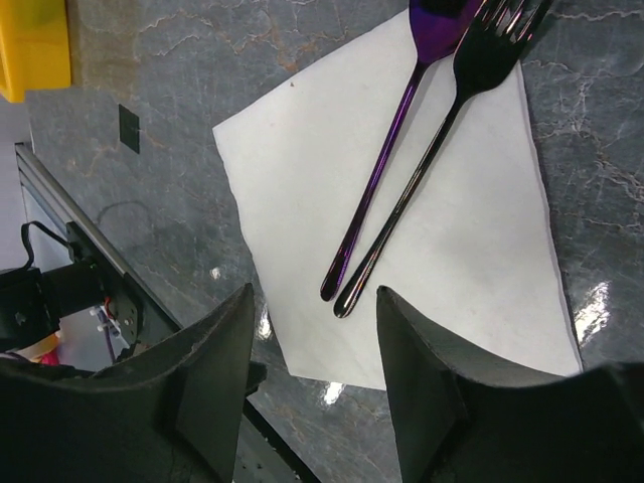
**Which side of the gripper, left or right, faces toward the purple spoon @ x=439, y=22 in the camera image?**
right

**Does dragging the fork @ x=493, y=44 leftward take it away from the middle of the image?**
no

**Which side edge, left or right, would the purple spoon @ x=439, y=22 leave the frame through if it took the shortest horizontal path out?**
right

